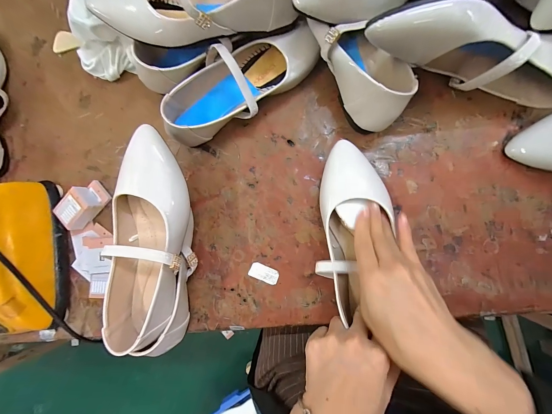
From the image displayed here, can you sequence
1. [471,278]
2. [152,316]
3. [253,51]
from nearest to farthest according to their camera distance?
1. [152,316]
2. [471,278]
3. [253,51]

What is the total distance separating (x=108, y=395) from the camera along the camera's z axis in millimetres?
1341

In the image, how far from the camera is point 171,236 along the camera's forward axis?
0.27 m

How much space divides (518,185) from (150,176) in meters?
0.43

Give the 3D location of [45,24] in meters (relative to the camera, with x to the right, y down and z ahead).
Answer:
(-0.400, -0.318, 0.427)

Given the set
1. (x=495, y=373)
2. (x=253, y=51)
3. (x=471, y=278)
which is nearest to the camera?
(x=495, y=373)

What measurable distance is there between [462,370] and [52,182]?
1.776 feet

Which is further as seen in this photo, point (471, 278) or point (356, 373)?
point (471, 278)

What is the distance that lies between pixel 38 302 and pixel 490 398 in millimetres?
489

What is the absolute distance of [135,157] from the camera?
0.27 metres

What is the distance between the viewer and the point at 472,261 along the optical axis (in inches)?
11.75

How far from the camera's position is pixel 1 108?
0.38 metres

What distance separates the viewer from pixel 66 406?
1293 mm

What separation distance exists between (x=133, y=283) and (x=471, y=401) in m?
0.34

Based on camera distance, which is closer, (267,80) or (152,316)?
(152,316)

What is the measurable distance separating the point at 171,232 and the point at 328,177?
7.57 inches

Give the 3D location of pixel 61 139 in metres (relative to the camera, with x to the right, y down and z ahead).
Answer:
(-0.341, -0.108, 0.392)

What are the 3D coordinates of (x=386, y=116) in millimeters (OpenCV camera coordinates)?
(124, -102, 277)

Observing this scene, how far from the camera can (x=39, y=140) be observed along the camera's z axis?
0.40 m

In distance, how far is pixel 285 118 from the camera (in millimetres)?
339

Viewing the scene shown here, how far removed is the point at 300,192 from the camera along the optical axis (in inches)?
12.92

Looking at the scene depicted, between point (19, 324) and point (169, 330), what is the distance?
0.722 ft

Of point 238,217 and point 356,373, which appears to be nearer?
point 356,373
